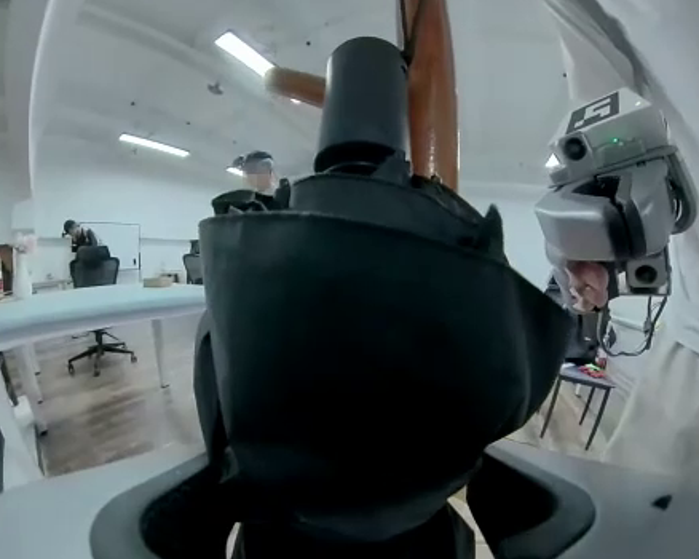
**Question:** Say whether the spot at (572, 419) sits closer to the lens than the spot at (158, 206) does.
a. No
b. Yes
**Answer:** b

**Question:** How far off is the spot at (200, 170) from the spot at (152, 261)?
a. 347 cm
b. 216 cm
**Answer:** b

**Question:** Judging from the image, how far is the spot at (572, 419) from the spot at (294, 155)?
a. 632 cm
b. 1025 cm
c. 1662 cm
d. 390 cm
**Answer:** a

